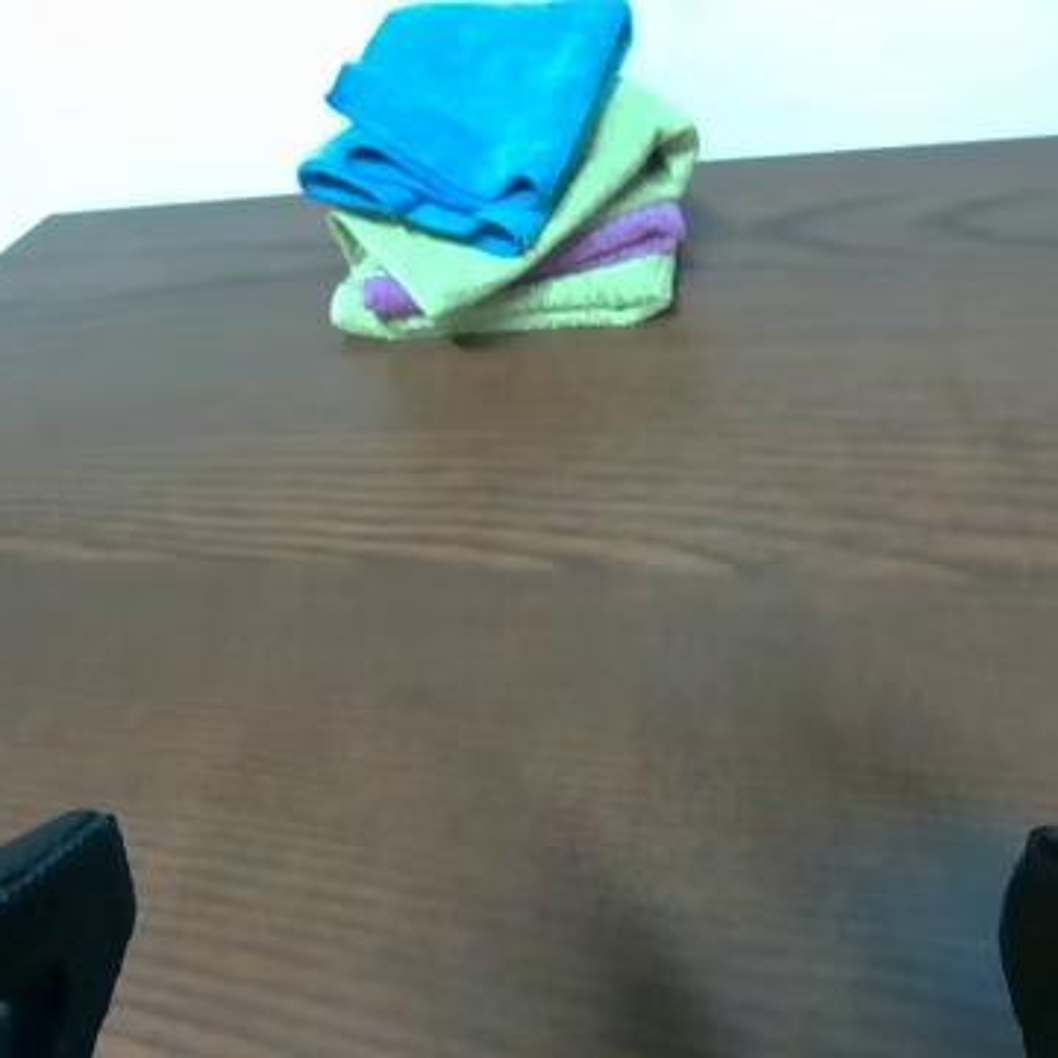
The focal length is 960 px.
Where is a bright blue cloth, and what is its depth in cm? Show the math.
Location: (477, 86)
Opposite edges: (362, 58), (584, 144)
Size in the image = sqrt((584 - 362)^2 + (144 - 58)^2) = 238 px
Physical size ≈ 11.0 cm
Distance = focal length * physical size / size in the image = 960 * 11.0 / 238 = 44.4 cm
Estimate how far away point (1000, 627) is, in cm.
28.6
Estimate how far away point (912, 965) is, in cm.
22.0
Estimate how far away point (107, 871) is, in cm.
9.2
